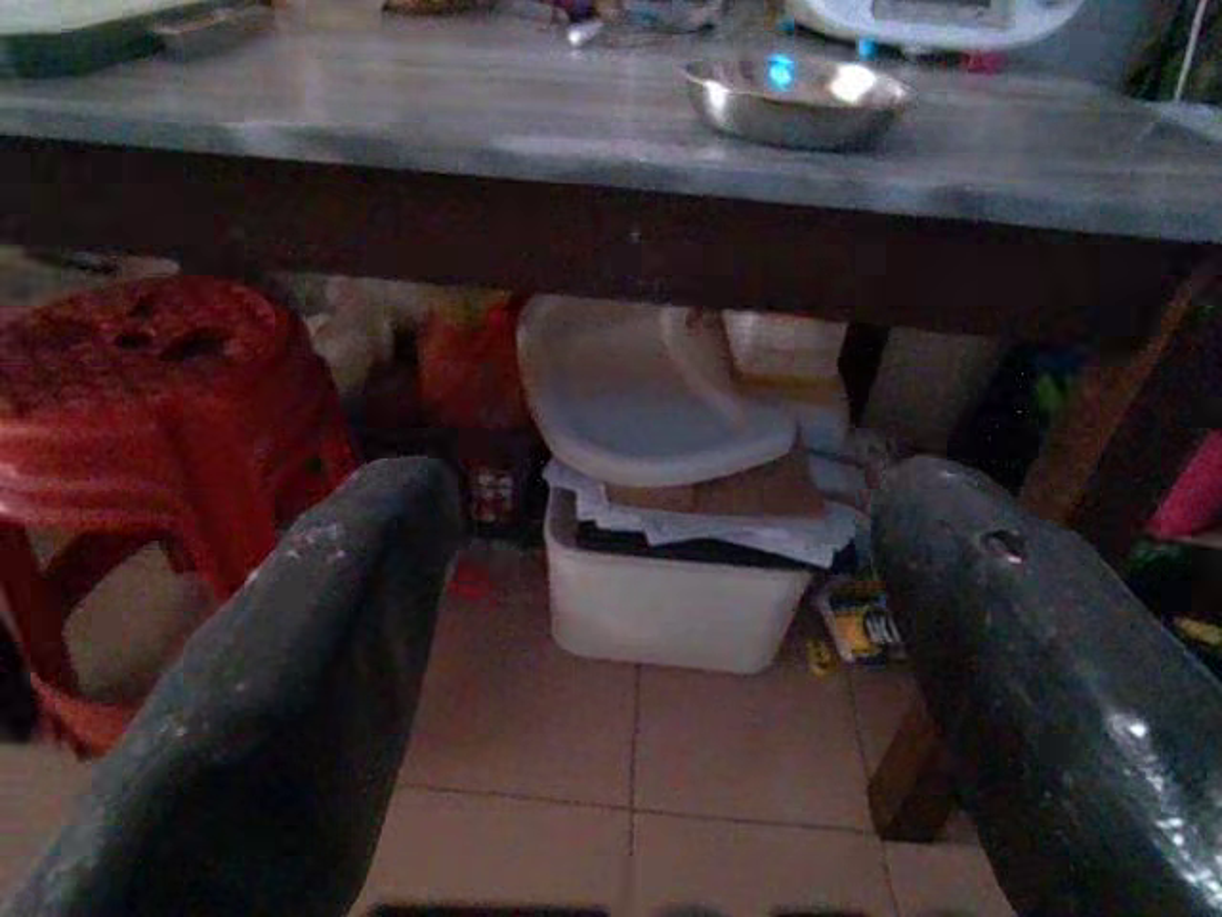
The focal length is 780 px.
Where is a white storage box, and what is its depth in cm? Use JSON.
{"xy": [631, 610], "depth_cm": 91.1}
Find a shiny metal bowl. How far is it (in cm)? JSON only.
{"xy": [787, 100], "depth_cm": 39.5}
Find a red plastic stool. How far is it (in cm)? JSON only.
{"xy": [172, 415], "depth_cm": 59.4}
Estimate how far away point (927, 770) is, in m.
0.751
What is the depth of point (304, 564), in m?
0.069
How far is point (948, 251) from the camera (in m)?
0.421
